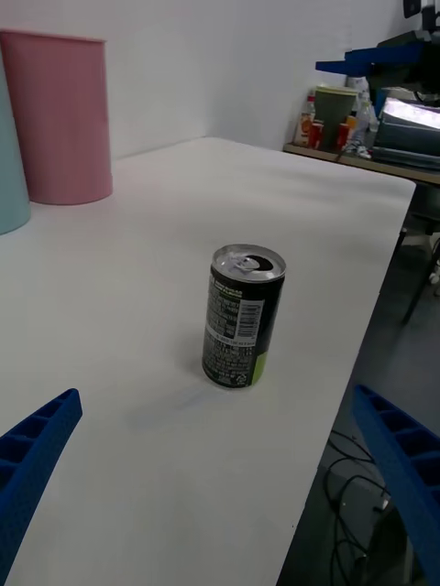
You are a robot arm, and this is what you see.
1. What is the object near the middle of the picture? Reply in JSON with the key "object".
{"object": "opened drink can"}
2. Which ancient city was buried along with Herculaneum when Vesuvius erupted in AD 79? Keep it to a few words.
Pompeii
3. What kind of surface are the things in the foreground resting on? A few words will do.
A plain white tabletop
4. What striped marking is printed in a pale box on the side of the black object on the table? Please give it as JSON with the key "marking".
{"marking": "barcode"}
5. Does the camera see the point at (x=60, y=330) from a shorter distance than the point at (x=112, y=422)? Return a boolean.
false
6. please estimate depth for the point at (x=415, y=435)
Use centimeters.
12 centimeters
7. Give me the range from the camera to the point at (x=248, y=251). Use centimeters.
27 centimeters
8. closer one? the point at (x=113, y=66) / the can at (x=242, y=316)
the can at (x=242, y=316)
